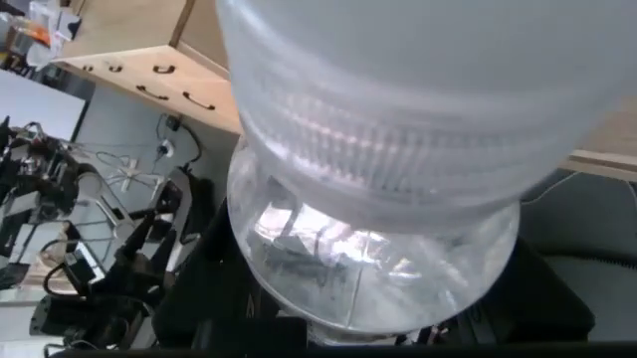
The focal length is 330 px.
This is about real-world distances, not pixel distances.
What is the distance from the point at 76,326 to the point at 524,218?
1.131 metres

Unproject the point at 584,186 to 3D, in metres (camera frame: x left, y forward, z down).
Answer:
(-0.774, 0.918, 0.026)

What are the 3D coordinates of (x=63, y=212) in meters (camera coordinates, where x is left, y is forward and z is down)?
(1.013, 1.283, 0.140)

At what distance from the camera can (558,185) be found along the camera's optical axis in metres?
0.958

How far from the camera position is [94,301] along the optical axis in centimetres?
48.4

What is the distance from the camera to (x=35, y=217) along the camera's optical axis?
127.0 cm

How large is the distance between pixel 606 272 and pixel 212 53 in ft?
3.727

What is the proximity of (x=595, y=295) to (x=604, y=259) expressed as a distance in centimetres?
10.1

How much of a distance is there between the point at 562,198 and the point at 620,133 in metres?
0.680

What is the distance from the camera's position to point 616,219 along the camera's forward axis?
2.815ft

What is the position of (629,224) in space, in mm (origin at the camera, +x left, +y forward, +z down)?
(-827, 841, 124)

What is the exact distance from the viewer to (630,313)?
0.801m

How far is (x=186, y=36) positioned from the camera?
2.177 ft

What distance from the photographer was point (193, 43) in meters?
0.675

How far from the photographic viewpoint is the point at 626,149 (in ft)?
1.233

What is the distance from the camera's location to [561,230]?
3.053 ft
